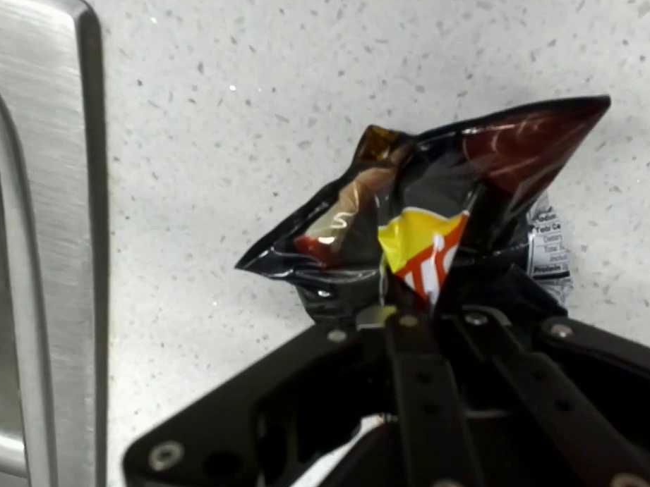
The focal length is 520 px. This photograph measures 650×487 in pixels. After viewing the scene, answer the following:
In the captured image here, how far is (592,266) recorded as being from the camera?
0.193 meters

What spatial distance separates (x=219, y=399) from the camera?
97 millimetres

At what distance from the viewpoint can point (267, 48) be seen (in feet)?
0.564

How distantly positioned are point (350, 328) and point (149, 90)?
119 millimetres

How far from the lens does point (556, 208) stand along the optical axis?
0.184m

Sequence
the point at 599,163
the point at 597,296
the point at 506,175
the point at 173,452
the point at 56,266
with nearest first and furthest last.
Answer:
the point at 173,452 → the point at 506,175 → the point at 599,163 → the point at 597,296 → the point at 56,266

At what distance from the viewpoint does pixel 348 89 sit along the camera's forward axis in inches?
6.88

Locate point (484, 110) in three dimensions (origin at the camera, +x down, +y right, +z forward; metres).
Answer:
(-0.044, 0.053, 0.172)

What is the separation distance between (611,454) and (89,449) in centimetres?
28.2

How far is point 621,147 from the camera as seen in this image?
0.172m

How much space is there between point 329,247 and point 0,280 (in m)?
0.366

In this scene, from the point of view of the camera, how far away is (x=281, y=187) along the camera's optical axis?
0.641 feet

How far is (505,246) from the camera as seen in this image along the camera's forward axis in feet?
0.492

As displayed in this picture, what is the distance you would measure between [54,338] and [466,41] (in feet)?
0.727

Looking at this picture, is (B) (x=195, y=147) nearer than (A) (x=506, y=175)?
No

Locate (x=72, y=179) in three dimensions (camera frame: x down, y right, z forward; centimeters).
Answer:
(-2.5, -9.9, 20.2)

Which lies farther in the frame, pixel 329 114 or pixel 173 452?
pixel 329 114

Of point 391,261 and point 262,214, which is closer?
point 391,261

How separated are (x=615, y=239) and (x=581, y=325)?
3.33 inches

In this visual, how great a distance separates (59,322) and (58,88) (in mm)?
112

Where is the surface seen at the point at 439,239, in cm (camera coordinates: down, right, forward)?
(-0.1, 3.1, 14.0)

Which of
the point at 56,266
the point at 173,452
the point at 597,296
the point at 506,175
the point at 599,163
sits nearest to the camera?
the point at 173,452

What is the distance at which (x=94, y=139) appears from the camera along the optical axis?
0.637 feet
